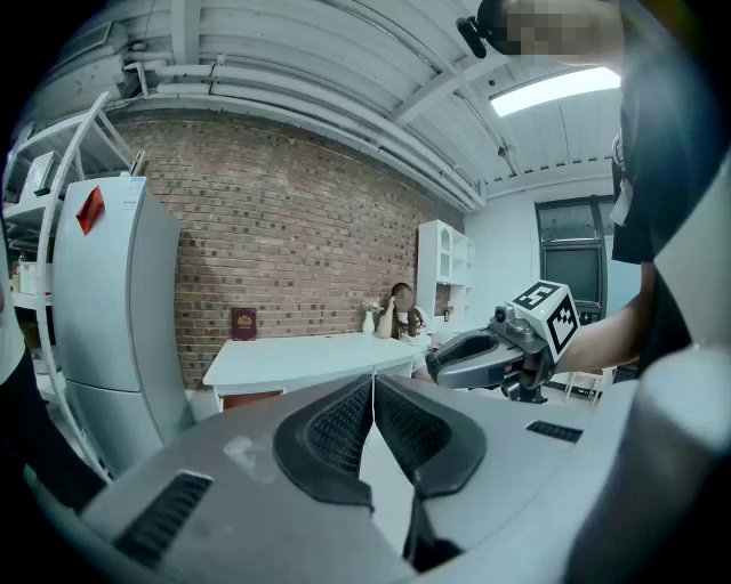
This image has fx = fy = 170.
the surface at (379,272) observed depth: 1.7 metres
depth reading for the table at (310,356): 0.9 metres
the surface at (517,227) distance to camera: 2.0 metres
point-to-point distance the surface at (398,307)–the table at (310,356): 0.8 metres
